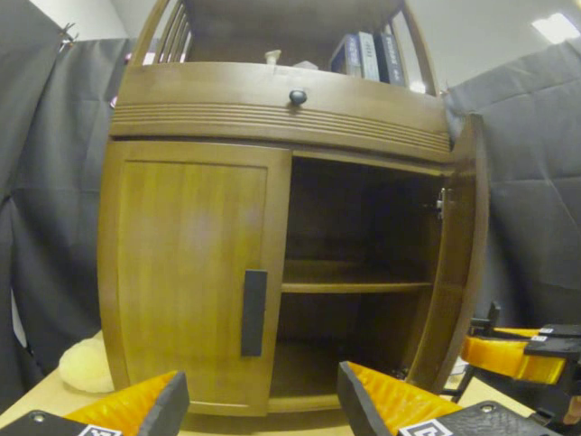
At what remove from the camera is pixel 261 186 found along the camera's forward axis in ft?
1.33

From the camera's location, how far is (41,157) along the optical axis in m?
0.82

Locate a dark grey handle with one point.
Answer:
(253, 312)

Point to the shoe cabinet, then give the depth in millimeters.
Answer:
(224,106), 450 millimeters

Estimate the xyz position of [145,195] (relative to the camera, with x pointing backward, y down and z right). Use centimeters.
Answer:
(-36.9, -3.8, -20.3)

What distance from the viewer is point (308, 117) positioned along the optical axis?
47.7 cm

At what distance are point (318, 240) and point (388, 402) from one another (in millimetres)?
820

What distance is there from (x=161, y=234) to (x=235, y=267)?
0.12 metres

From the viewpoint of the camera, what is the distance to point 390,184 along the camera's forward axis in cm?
76.1

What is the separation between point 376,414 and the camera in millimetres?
89

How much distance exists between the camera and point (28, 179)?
793mm

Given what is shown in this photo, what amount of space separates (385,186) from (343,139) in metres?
0.36

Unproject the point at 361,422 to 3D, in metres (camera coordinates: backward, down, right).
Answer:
(-0.091, 0.098, 0.034)

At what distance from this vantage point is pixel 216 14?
666mm

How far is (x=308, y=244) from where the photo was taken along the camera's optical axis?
0.91 meters

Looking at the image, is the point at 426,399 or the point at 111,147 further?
the point at 111,147

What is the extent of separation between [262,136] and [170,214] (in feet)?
0.68

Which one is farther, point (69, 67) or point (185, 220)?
point (69, 67)

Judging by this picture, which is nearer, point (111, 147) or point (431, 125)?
point (111, 147)
